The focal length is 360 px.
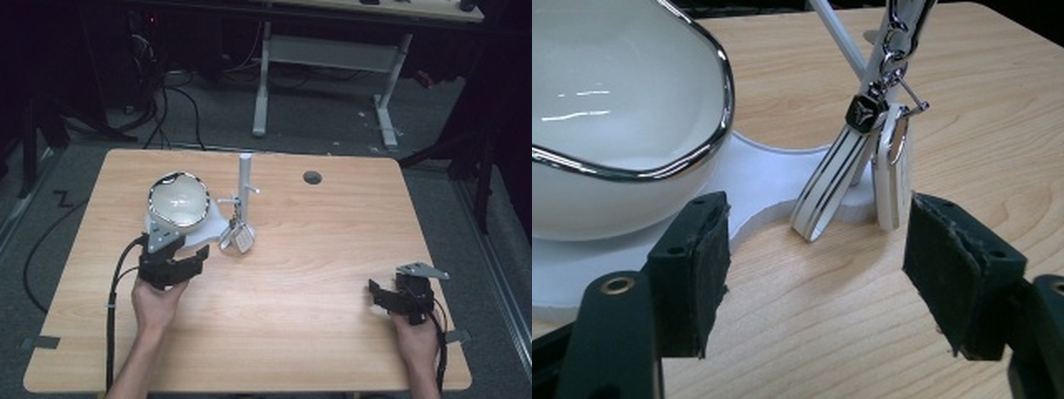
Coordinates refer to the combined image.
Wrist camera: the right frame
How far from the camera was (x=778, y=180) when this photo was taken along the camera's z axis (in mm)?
230

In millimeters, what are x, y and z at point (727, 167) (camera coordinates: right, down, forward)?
(-46, -21, 231)

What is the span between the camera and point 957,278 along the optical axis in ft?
0.262

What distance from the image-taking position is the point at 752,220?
0.208 metres

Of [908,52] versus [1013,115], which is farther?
[1013,115]

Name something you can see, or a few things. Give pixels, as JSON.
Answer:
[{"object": "key ring", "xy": [863, 156]}]

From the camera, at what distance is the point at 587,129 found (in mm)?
195

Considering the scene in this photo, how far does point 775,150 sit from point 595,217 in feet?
0.433

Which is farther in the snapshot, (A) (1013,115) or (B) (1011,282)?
(A) (1013,115)

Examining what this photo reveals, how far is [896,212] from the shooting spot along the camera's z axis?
0.667 ft

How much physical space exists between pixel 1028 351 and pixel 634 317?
0.231ft

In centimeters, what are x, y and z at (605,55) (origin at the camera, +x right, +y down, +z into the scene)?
(-10.8, -8.1, 19.7)

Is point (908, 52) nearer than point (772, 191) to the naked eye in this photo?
Yes

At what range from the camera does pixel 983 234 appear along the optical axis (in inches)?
3.13

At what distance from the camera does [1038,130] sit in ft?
1.115

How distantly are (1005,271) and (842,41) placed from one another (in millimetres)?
151

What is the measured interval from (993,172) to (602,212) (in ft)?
0.905

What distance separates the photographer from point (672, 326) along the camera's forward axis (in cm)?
7.3
